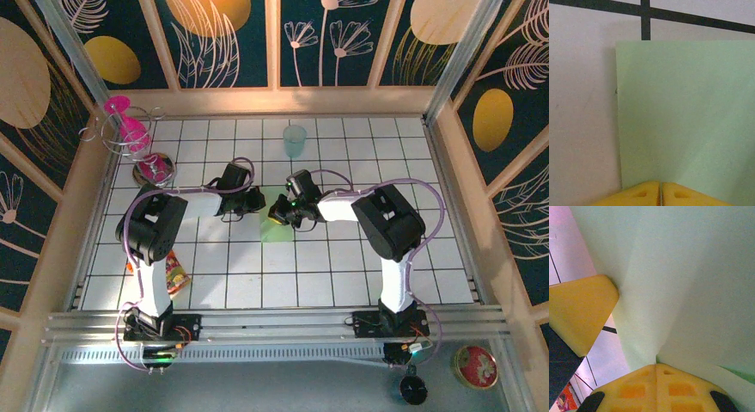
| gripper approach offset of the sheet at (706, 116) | 2.5cm |
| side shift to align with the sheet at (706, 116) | 2.1cm to the right |
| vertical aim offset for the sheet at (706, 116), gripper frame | 2.0cm up |
